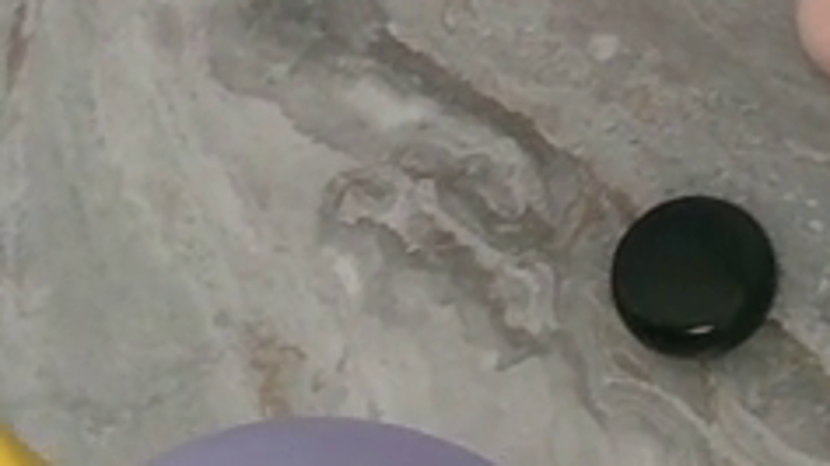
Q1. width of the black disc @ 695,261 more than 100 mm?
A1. No

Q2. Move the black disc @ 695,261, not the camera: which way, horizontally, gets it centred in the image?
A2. left

